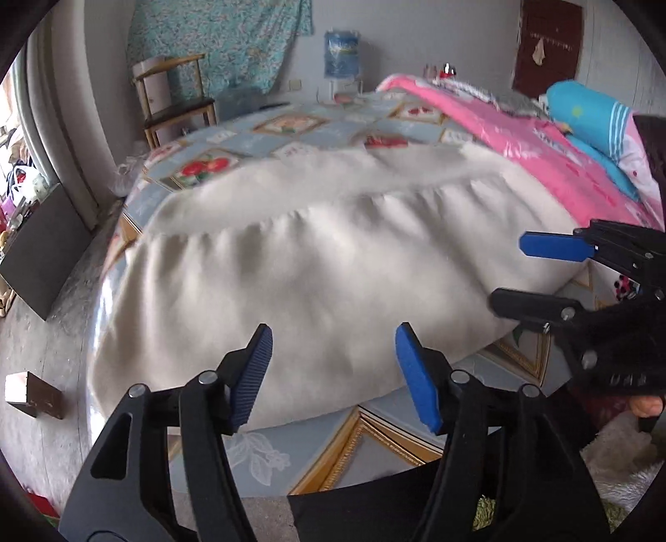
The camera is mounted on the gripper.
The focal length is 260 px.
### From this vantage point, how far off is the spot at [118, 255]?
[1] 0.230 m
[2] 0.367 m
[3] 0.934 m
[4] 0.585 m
[1] 0.230 m

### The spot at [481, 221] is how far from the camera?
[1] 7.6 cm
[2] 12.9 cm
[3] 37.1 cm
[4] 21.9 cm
[4] 21.9 cm

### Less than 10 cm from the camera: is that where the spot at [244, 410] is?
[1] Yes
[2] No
[1] Yes

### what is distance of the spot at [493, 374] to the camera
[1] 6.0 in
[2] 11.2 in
[1] 6.0 in

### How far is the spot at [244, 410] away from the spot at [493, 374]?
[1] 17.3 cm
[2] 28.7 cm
[1] 17.3 cm

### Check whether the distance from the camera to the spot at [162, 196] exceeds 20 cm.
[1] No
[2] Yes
[2] Yes

